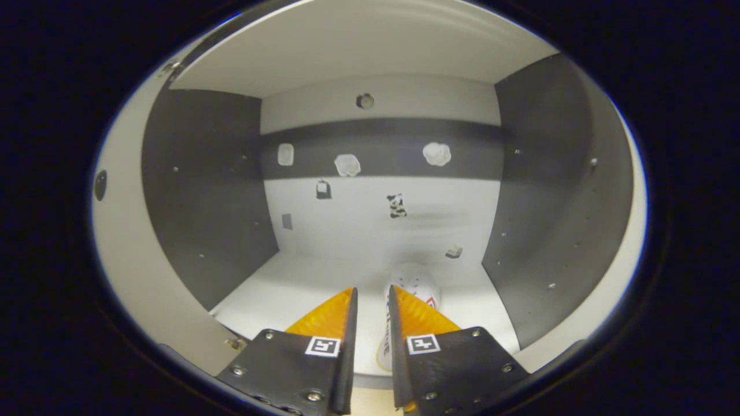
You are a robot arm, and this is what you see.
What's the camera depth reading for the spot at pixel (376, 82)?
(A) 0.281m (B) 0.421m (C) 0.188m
(A)

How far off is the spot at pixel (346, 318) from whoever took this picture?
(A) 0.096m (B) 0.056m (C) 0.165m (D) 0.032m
(A)

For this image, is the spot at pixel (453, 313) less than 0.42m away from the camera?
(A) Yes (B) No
(A)

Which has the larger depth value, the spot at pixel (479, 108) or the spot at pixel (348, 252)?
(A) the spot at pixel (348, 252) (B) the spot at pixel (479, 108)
(A)

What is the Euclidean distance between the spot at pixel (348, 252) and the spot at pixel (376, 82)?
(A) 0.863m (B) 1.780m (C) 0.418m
(C)

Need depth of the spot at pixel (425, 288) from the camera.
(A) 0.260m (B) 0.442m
(A)

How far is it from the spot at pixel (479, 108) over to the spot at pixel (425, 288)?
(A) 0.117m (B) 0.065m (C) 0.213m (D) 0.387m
(D)

